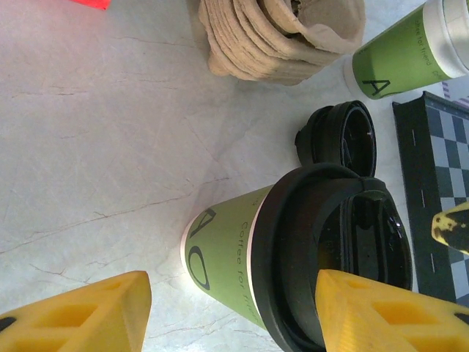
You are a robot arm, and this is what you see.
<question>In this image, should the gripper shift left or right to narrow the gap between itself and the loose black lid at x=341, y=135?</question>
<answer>right</answer>
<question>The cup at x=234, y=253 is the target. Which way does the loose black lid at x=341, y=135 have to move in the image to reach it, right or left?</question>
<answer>left</answer>
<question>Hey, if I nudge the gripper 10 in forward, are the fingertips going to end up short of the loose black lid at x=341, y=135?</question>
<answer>no</answer>
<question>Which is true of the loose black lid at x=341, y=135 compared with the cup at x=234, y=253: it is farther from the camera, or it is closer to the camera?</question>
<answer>farther</answer>
